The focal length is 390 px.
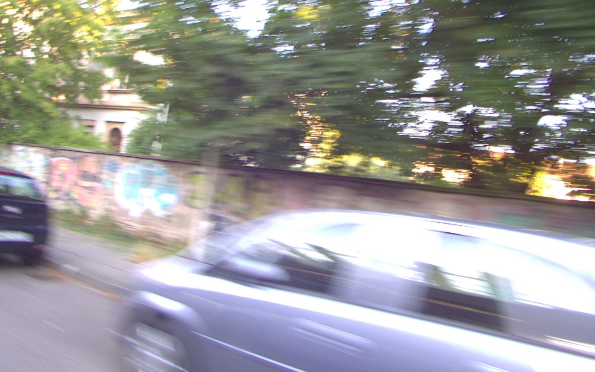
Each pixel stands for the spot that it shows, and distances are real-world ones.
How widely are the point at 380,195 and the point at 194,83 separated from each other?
3656mm

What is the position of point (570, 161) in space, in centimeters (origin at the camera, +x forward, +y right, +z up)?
(1186, 782, 68)

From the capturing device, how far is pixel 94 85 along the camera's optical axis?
18700 millimetres

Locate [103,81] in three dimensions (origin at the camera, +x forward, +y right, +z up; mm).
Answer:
(16968, -8680, 4503)

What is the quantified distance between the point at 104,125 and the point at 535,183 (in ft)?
63.9

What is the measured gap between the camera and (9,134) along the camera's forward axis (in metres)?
12.9

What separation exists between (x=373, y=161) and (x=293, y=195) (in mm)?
2285

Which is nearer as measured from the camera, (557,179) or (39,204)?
(39,204)

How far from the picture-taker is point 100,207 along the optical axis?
1037 cm

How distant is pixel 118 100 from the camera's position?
65.0 ft

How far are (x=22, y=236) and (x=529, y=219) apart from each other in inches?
293

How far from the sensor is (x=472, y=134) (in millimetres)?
7988

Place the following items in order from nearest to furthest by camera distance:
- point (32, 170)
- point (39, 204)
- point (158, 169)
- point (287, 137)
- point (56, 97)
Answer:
1. point (39, 204)
2. point (158, 169)
3. point (287, 137)
4. point (32, 170)
5. point (56, 97)

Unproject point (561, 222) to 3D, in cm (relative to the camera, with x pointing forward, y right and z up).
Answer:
(586, 375, -50)

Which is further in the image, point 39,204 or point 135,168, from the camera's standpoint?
point 135,168

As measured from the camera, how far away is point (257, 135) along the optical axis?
629 centimetres

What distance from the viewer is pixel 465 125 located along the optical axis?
7.78m

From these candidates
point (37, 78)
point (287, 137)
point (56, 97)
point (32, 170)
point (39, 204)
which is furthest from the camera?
point (56, 97)

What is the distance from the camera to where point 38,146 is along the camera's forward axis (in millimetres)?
12903

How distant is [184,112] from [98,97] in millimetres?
12781

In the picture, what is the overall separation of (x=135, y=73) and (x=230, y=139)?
5.99ft

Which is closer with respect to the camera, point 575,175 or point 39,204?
point 39,204

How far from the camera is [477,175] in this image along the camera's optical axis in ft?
29.1
